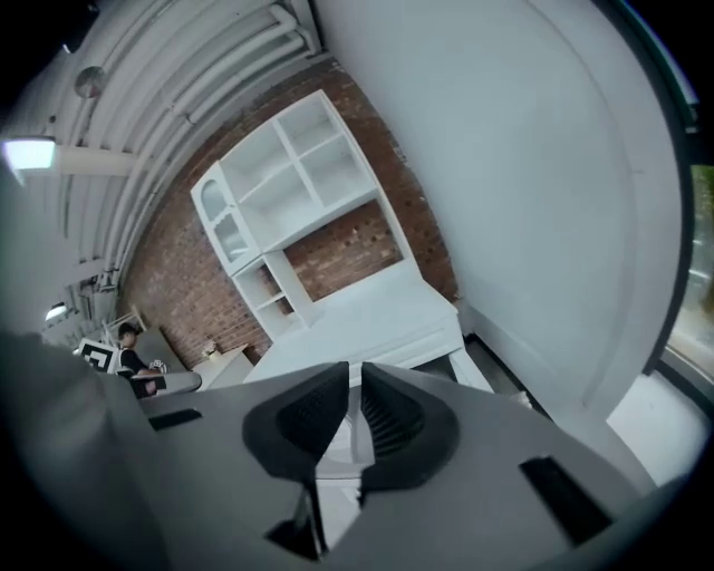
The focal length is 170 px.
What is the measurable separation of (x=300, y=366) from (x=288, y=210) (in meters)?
0.88

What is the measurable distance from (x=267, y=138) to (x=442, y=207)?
1078 mm

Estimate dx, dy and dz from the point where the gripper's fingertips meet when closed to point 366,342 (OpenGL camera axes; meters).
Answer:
(0.035, -0.158, -0.462)

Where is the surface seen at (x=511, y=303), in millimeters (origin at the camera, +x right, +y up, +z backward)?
(664, -94, -584)

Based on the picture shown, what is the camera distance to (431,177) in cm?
78.5

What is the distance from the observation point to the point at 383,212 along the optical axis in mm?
1017

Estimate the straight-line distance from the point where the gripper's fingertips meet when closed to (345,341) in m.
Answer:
0.56

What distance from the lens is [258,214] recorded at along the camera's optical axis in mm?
895

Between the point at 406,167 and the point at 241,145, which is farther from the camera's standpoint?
the point at 406,167

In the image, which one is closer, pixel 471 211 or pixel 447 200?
pixel 471 211

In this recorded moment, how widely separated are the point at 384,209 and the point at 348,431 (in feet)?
3.93

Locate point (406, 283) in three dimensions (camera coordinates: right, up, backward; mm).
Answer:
(248, -7, -852)

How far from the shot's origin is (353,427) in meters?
0.70

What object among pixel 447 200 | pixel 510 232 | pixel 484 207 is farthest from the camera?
pixel 447 200

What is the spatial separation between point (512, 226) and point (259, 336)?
5.838 feet

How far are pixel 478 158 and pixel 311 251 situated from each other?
101.3cm

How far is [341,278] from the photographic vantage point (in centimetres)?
115.1

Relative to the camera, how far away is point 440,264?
1.10 m

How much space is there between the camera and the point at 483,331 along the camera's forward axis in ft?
3.17

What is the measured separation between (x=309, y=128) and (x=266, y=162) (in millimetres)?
342

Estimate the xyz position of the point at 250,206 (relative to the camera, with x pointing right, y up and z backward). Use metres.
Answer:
(-0.632, 0.442, -0.843)

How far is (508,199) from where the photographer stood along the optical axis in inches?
15.32

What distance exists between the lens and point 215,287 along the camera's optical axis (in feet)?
4.02

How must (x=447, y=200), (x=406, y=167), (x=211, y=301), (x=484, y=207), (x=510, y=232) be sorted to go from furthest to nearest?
(x=211, y=301) → (x=406, y=167) → (x=447, y=200) → (x=484, y=207) → (x=510, y=232)

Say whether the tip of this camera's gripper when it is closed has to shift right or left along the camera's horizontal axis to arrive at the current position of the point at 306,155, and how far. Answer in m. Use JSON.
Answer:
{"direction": "left", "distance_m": 0.244}

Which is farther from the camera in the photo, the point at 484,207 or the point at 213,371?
the point at 213,371

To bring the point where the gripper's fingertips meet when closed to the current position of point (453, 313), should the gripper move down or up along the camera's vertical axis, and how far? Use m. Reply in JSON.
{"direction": "down", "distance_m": 0.047}
